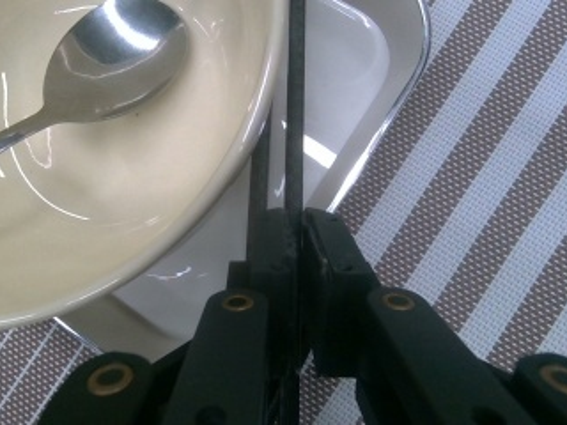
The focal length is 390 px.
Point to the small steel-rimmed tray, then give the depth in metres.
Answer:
[360, 80], 0.138 metres

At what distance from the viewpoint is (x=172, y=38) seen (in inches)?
4.76

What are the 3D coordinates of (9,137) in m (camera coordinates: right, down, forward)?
(-0.072, -0.020, 0.096)

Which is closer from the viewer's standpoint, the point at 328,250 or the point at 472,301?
the point at 328,250

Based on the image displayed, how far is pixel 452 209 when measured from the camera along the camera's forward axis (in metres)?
0.14

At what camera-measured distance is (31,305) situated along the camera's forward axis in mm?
68

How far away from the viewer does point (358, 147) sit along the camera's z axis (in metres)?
0.14

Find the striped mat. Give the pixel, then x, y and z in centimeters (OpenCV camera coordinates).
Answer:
(521, 177), at (8.1, -1.2, 13.6)

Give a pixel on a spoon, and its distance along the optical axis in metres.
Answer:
(114, 45), 0.114 metres

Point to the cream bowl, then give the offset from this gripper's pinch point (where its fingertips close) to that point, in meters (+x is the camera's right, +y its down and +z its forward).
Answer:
[105, 222], offset (-0.060, -0.003, 0.010)

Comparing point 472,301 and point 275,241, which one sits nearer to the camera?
point 275,241

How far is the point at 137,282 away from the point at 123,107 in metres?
0.06

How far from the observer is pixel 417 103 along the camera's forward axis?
0.14m

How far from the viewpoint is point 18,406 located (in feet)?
0.43

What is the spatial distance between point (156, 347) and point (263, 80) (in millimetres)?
103

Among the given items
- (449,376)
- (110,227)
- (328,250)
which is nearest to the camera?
(449,376)

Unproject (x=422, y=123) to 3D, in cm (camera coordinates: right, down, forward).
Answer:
(4.8, -3.1, 13.8)

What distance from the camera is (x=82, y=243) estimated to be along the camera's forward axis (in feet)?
0.37

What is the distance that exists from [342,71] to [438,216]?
0.06 metres

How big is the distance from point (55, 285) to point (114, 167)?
0.05 meters

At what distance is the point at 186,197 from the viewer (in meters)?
0.12
